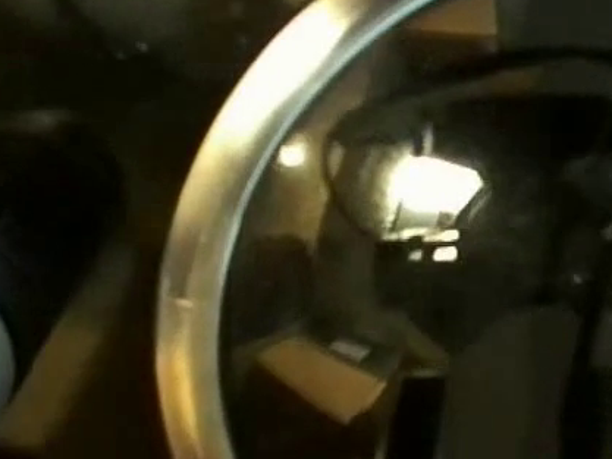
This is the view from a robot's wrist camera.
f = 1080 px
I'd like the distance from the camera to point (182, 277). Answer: 197 mm
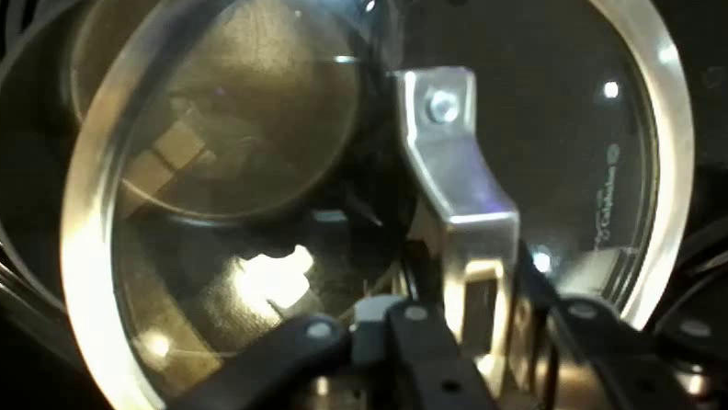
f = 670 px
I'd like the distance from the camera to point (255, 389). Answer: 103 mm
